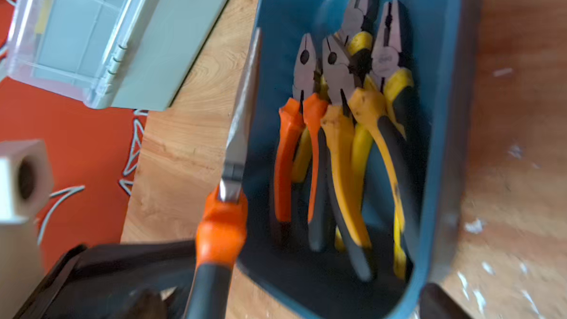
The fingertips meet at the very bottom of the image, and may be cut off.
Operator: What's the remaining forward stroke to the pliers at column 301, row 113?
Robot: 173 millimetres.
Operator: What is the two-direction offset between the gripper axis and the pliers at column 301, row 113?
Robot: Right 9 millimetres / down 23 millimetres.
